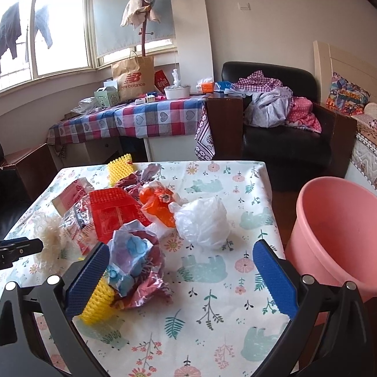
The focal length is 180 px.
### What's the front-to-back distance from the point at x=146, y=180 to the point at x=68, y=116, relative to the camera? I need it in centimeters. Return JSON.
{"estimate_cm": 90.5}

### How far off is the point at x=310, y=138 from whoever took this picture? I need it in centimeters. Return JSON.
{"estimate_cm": 82.4}

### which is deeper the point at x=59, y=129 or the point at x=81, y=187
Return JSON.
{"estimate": "point at x=59, y=129"}

